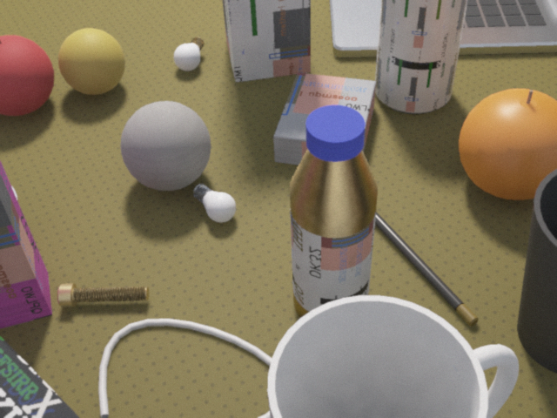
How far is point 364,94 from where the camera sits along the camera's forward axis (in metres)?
0.578

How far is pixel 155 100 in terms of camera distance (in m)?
0.627

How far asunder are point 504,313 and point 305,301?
0.425 feet

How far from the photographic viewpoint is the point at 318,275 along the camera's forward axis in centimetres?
41.5

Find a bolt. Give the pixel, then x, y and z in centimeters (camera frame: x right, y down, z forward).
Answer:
[99, 294], at (-11.7, 5.6, 46.6)

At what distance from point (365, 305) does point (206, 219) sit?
8.66 inches

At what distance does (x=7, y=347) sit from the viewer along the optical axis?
244mm

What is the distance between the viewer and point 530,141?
47.4cm

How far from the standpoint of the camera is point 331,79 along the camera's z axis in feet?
1.947

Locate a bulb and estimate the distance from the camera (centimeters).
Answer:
(189, 54), 63.9 centimeters

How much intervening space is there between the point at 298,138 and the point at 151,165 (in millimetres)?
114

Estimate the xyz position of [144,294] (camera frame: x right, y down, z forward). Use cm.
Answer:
(-8.8, 5.6, 46.5)

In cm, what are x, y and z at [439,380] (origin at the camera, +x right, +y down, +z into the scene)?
(7.7, 8.2, 34.1)

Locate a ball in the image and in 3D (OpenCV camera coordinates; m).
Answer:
(165, 145), at (-0.079, -0.044, 0.500)

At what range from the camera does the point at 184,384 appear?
0.430 metres

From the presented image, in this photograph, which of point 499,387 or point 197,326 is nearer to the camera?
point 499,387

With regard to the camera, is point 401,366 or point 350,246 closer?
point 401,366

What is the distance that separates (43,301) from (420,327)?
251mm

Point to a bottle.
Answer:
(332, 211)

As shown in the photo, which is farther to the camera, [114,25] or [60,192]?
[114,25]

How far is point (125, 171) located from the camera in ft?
1.852
